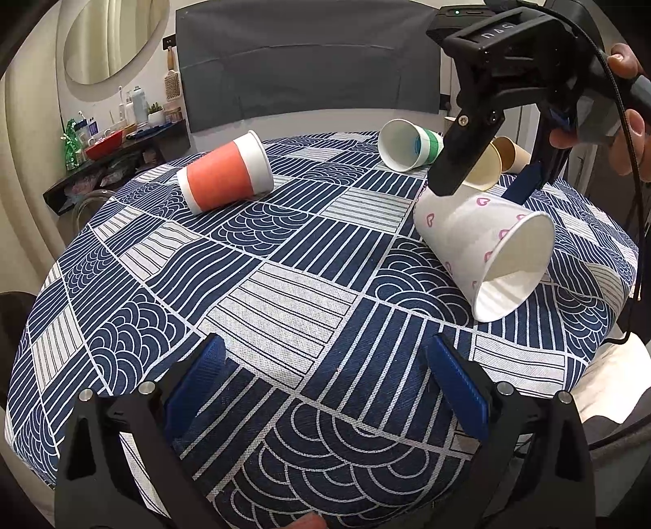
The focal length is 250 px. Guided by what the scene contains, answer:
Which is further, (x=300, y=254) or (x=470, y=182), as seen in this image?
(x=470, y=182)

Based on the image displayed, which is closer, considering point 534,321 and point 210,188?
point 534,321

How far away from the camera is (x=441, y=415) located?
9.4 cm

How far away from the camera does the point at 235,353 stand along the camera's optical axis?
0.126 m

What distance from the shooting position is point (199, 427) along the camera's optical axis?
0.297 ft

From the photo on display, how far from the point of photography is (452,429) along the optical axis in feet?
0.285

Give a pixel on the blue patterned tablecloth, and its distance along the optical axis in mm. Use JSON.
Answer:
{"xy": [285, 285], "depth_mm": 165}

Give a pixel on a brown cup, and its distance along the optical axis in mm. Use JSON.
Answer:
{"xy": [512, 152], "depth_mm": 330}

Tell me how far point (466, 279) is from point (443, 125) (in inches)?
52.03

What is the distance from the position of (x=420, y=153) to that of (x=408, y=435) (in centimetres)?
30.6

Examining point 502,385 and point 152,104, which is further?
point 152,104

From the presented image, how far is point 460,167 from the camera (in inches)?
3.87

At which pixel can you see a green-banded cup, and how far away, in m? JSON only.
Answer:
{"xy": [407, 144], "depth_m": 0.309}

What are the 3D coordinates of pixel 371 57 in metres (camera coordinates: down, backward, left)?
(-0.900, -0.797, -0.204)

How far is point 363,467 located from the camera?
79mm

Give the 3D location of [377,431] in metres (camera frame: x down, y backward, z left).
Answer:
(0.075, -0.092, -0.024)

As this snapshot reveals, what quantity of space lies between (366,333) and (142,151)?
3.189 feet

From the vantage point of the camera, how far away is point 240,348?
5.04 inches

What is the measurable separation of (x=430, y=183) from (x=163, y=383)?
0.478ft

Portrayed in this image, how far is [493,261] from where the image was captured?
100 mm
